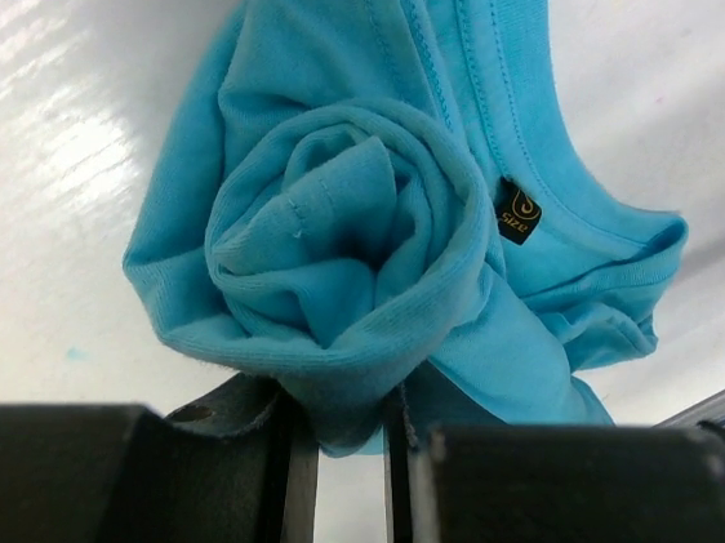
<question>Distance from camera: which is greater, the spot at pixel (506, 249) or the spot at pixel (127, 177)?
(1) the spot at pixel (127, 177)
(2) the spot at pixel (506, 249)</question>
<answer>(2) the spot at pixel (506, 249)</answer>
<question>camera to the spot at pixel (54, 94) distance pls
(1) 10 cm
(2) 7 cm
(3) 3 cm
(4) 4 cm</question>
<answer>(1) 10 cm</answer>
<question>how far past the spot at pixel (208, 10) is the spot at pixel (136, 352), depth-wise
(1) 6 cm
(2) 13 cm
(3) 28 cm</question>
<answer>(1) 6 cm</answer>
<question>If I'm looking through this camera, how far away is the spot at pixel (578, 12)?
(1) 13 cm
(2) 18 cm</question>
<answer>(1) 13 cm</answer>
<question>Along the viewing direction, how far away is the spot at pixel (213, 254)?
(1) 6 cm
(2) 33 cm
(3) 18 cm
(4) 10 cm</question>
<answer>(4) 10 cm</answer>
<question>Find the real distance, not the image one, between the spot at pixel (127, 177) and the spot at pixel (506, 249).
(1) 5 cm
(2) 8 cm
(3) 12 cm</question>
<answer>(3) 12 cm</answer>
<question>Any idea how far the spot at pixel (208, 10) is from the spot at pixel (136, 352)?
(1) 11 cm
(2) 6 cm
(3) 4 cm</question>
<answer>(1) 11 cm</answer>
